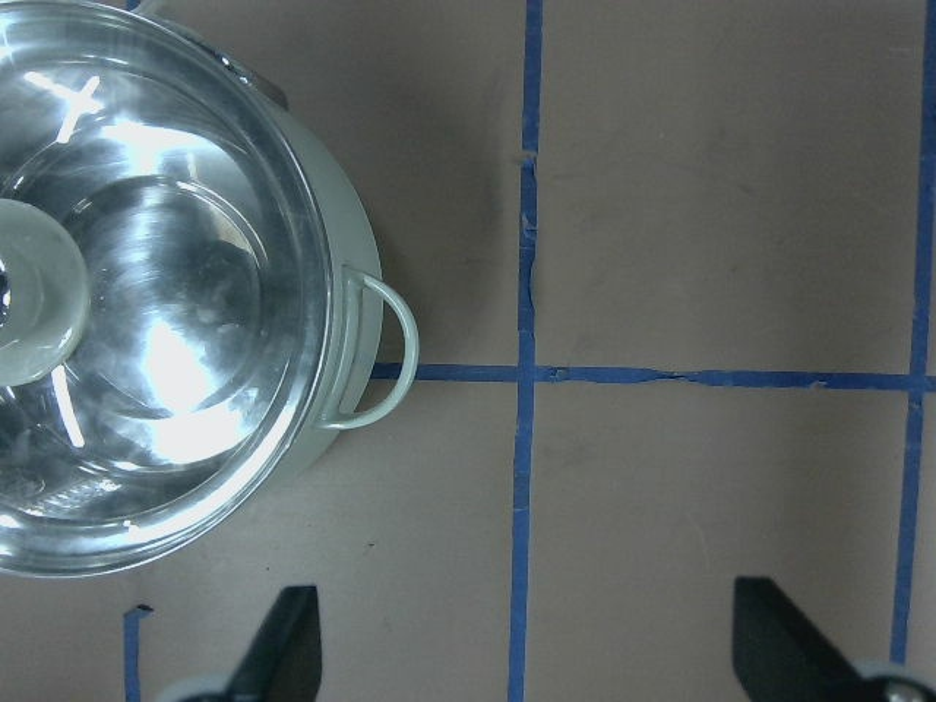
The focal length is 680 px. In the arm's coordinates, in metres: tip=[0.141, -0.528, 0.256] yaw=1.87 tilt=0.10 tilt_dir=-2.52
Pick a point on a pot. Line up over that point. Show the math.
Pot: pixel (193, 291)
Where the gripper would land: (506, 447)
Error right in the image ≈ -0.165 m
Error up in the image ≈ 0.094 m
Image right, in the arm's axes = (cos(yaw), sin(yaw)) = (cos(1.87), sin(1.87)) = (-0.295, 0.956)
Image up, in the arm's axes = (-sin(yaw), cos(yaw)) = (-0.956, -0.295)
Move = error right × image right + error up × image up = -0.165 × (-0.295, 0.956) + 0.094 × (-0.956, -0.295) = (-0.041, -0.185) m
Target = tip + move = (0.141, -0.528) + (-0.041, -0.185) = (0.100, -0.713) m
Length of the move = √((-0.041)² + (-0.185)²) = 0.189 m
Lined up before moving (within 0.02 m)? 0.189 ≥ 0.02, so no
